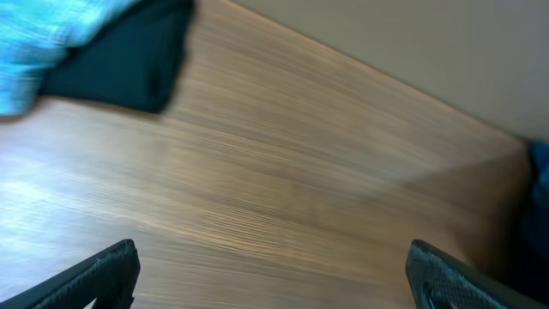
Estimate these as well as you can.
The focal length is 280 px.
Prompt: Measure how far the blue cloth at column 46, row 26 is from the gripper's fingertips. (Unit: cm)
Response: roughly 33.1 centimeters

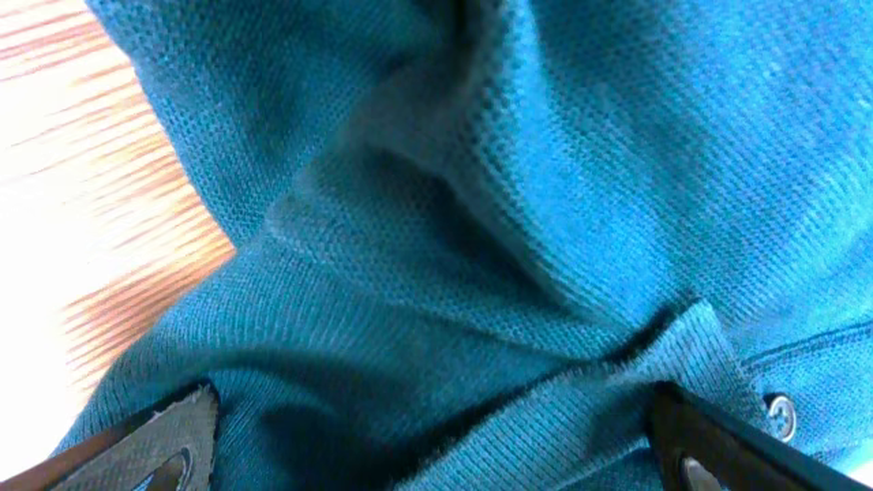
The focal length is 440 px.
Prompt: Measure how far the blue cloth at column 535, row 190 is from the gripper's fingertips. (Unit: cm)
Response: roughly 5.2 centimeters

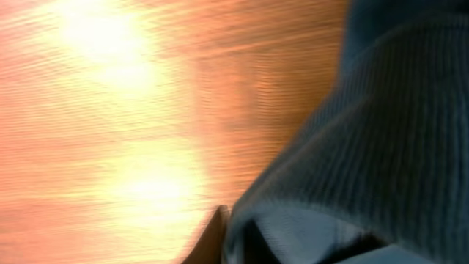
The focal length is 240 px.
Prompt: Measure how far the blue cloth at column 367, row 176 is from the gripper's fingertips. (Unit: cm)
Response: roughly 5.2 centimeters

